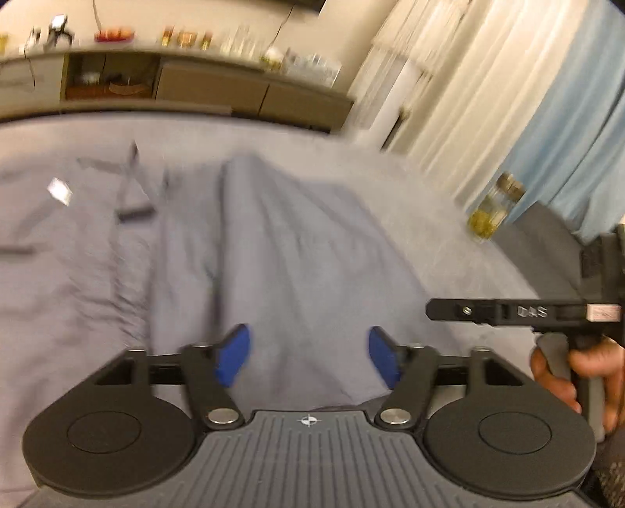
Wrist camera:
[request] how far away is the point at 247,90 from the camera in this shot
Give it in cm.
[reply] About 132.3 centimeters.
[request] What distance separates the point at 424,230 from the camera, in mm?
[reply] About 441 millimeters.
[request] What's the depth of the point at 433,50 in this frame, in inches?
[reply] About 55.8 inches.
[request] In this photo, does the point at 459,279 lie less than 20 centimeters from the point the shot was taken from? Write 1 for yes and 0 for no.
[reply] 0
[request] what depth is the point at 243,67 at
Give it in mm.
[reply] About 1257 millimeters.
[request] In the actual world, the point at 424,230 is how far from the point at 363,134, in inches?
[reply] About 63.9 inches.
